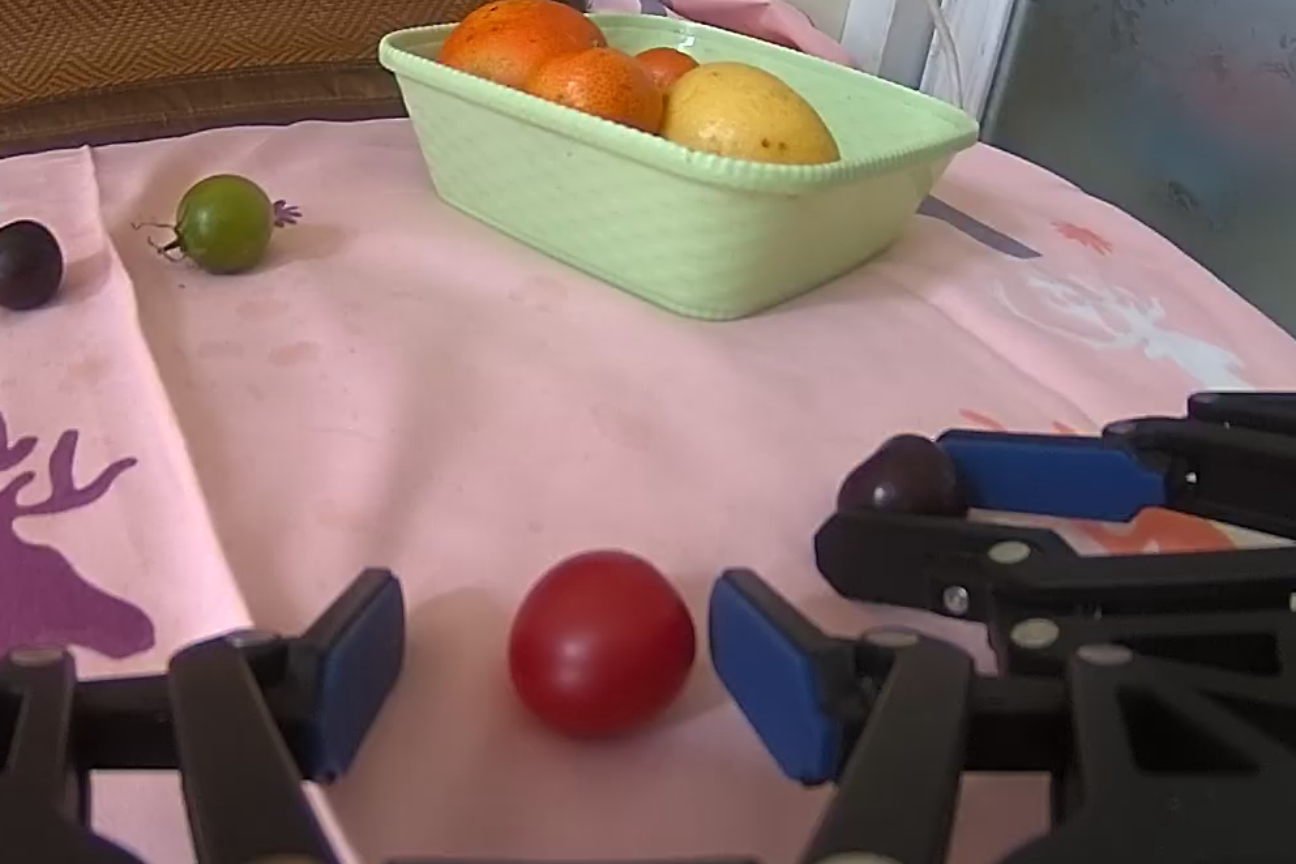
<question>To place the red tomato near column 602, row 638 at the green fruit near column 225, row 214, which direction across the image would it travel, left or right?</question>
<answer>Left</answer>
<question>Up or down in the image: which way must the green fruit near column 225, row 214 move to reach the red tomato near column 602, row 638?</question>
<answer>Down</answer>
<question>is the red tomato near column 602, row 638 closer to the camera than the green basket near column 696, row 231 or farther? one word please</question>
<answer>Closer</answer>
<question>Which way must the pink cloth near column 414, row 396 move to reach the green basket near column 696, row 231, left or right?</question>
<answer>Right</answer>
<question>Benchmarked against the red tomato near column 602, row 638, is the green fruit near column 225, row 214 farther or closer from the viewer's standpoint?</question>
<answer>Farther</answer>
